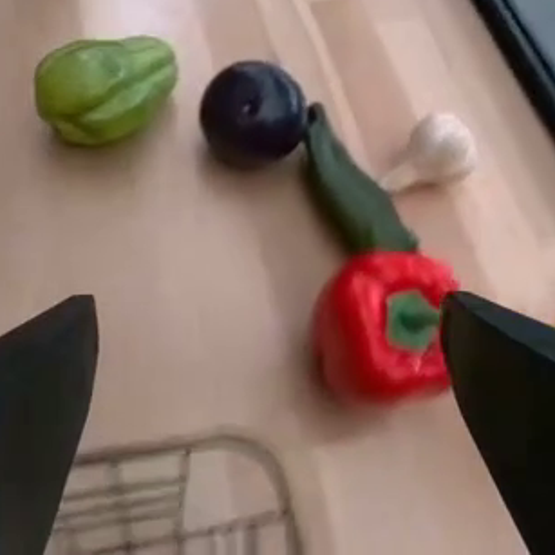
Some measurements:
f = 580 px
Jaw opening for the eggplant at (253, 103)? No need to be exact.
Answer: 7 cm
farther from camera: the red bell pepper at (378, 304) or the green pepper at (349, 196)?
Answer: the green pepper
